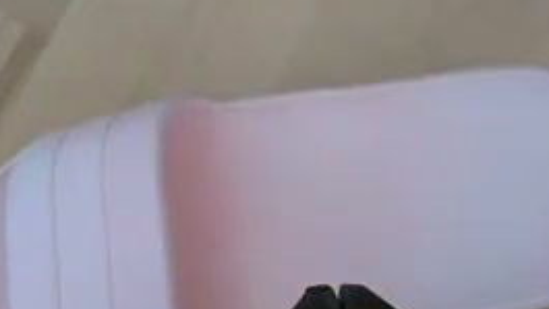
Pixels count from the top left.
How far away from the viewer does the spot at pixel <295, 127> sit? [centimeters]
I'd estimate 23 centimeters.
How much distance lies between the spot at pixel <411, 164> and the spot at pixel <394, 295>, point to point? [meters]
approx 0.04 meters
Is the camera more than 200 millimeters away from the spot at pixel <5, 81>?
Yes
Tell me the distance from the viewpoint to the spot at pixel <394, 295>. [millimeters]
I'd say 212 millimeters.
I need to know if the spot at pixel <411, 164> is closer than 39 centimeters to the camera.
Yes
